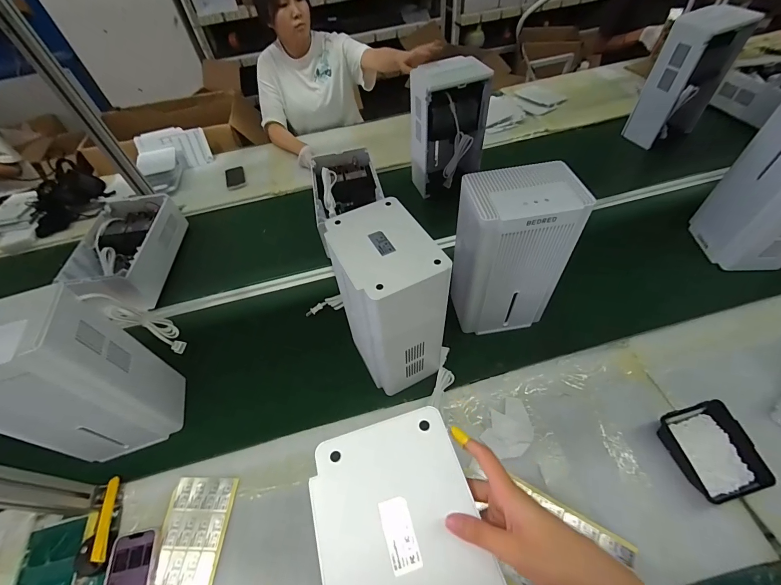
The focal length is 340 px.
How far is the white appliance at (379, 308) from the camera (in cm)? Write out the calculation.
Endpoints: (374, 201), (426, 378)
True size ≈ 35.1 cm
Size in pixels = √((426 - 374)² + (378 - 201)²) = 184 px
Depth = focal length × true size / size in pixels = 340 × 35.1 / 184 = 64.9 cm
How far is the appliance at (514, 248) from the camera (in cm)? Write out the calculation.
Endpoints: (522, 165), (522, 328)
True size ≈ 33.8 cm
Size in pixels = 328 - 165 = 163 px
Depth = focal length × true size / size in pixels = 340 × 33.8 / 163 = 70.5 cm
